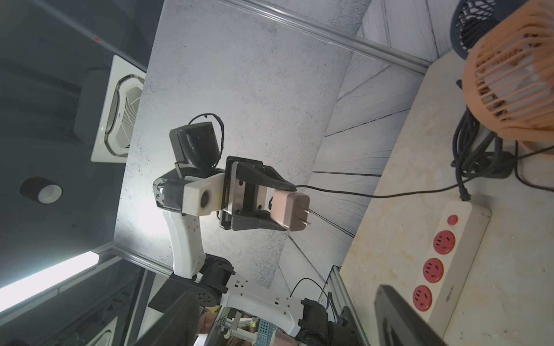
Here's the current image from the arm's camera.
Would lining up on the pink plug mean heading right? Reply YES or NO. YES
How far ahead, along the approach direction, is the pink plug from the gripper fingers in millimetres? A rough figure will do. 111
